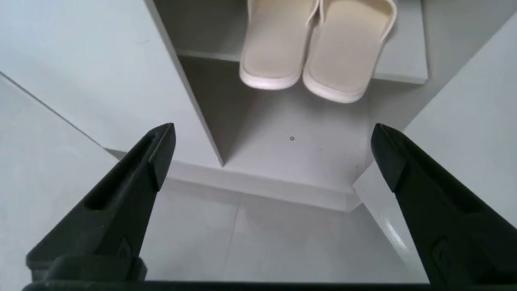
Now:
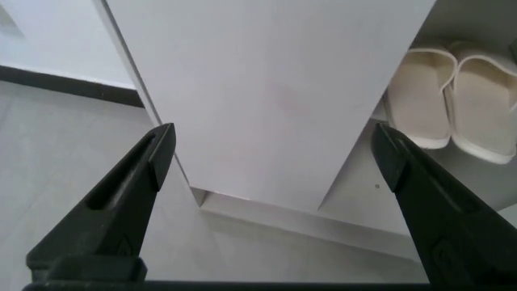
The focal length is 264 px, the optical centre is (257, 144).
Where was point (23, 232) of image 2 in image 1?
out of view
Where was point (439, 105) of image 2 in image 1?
[299, 39]
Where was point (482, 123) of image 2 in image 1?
[341, 58]
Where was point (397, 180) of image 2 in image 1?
on the gripper
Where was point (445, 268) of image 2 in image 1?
on the gripper
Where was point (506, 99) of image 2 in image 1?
[380, 29]
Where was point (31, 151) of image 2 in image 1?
out of view
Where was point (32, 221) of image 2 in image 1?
out of view
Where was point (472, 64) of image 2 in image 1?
out of view
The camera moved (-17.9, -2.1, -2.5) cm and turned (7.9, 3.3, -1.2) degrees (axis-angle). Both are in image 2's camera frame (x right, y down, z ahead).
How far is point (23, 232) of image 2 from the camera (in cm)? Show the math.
Same point in image 1: out of view, so can't triangulate
Depth by eye ≈ 55.7 cm
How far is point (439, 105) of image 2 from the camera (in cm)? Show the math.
Same point in image 1: (299, 39)
Lens distortion: small
Corrected for the turn = (299, 39) rotated by (-7.9, -3.3, 1.2) degrees = (284, 81)
Shift in x = 284 − 439 = -155 px
Pixels from centre = 284 − 257 = 27 px
Depth = (focal length × move right − pixels from centre × move ahead) / shift = (264 × (-17.9) − 27 × (-2.5)) / (-155) = (-4725.6 − (-67.5)) / (-155) = -4658.1 / (-155) = 30.1 cm
